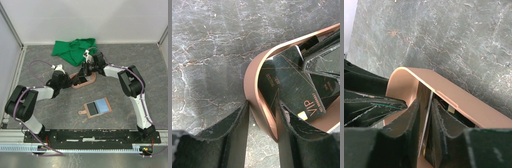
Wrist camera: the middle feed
sideways offset the salmon-pink oval tray at (252,78) vs gripper
Answer in centimetres. 0.7 to the left
